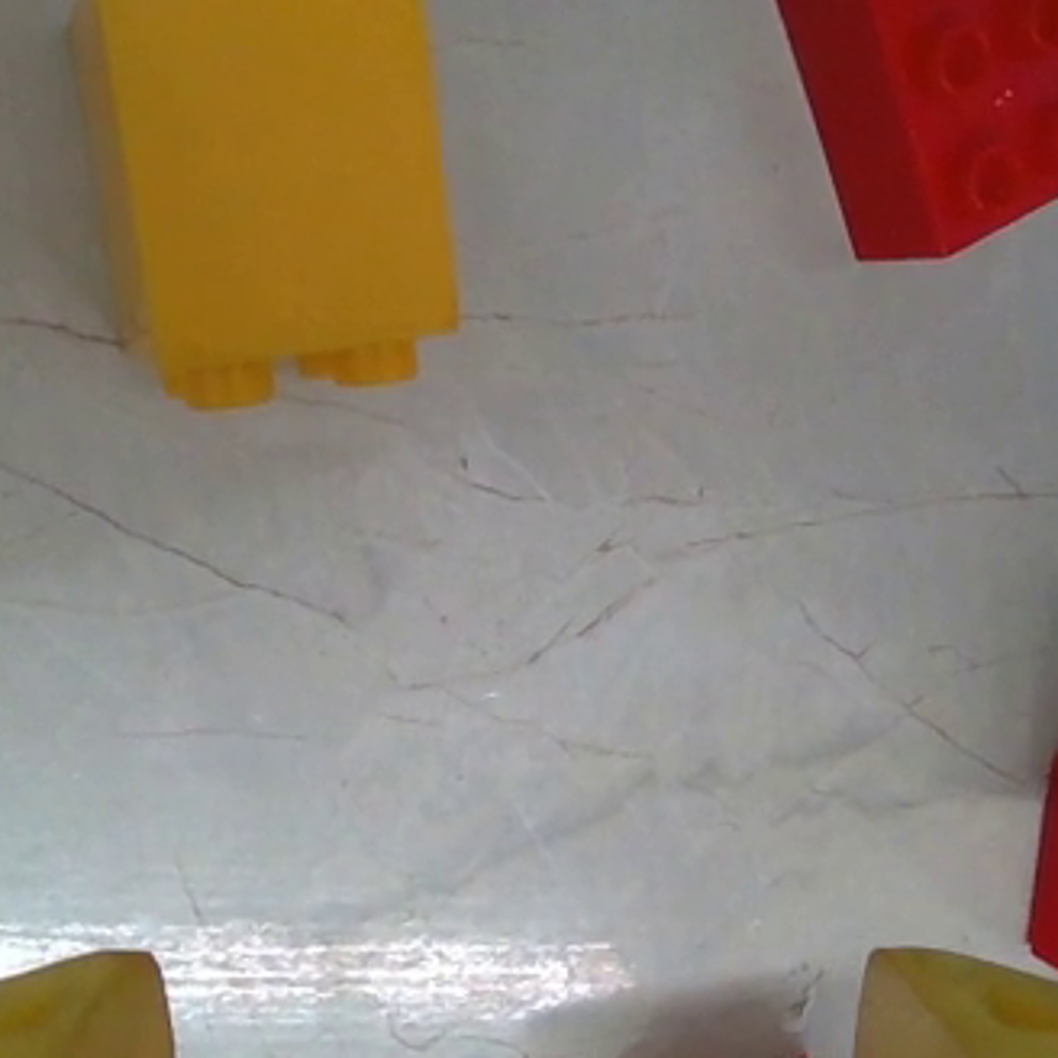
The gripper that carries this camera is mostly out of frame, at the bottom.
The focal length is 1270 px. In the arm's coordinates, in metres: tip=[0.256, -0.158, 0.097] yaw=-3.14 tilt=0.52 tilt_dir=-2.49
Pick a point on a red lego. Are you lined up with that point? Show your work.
Red lego: at (930, 11)
Going straight down, the gripper lands at: (253, 728)
Offset right in the picture ~ 0.084 m
Offset up in the picture ~ 0.092 m
Picture right, in the arm's axes = (cos(yaw), sin(yaw)) = (cos(-3.14), sin(-3.14)) = (-1.000, -0.002)
Picture up, in the arm's axes = (-sin(yaw), cos(yaw)) = (0.002, -1.000)
Move = offset right * picture right + offset up * picture up = 0.084 * (-1.000, -0.002) + 0.092 * (0.002, -1.000) = (-0.084, -0.092) m
Target = tip + move = (0.256, -0.158) + (-0.084, -0.092) = (0.172, -0.250) m
Length of the move = sqrt((-0.084)**2 + (-0.092)**2) = 0.125 m
Lined up (within 0.02 m)? 0.125 >= 0.02, so no
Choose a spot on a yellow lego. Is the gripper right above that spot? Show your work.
Yellow lego: at (256, 82)
Going straight down, the gripper lands at: (253, 728)
Offset right in the picture ~ -0.006 m
Offset up in the picture ~ 0.074 m
Picture right, in the arm's axes = (cos(yaw), sin(yaw)) = (cos(-3.14), sin(-3.14)) = (-1.000, -0.002)
Picture up, in the arm's axes = (-sin(yaw), cos(yaw)) = (0.002, -1.000)
Move = offset right * picture right + offset up * picture up = -0.006 * (-1.000, -0.002) + 0.074 * (0.002, -1.000) = (0.006, -0.074) m
Target = tip + move = (0.256, -0.158) + (0.006, -0.074) = (0.262, -0.232) m
Length of the move = sqrt(0.006**2 + (-0.074)**2) = 0.074 m
Lined up (within 0.02 m)? 0.074 >= 0.02, so no
